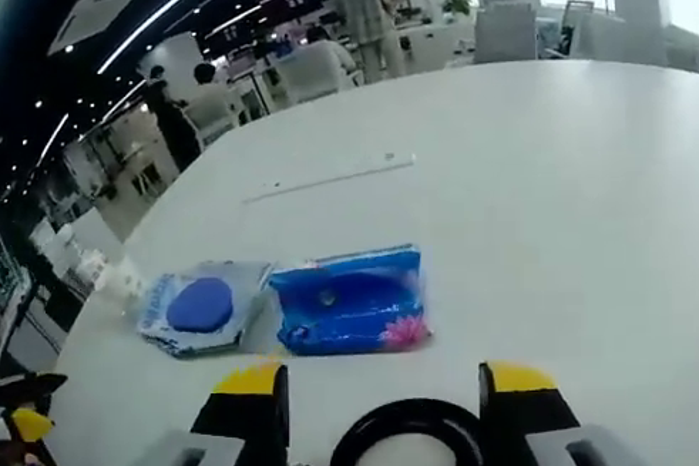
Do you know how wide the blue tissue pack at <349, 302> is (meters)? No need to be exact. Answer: 0.08 m
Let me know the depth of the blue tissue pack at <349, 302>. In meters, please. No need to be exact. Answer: 0.24 m
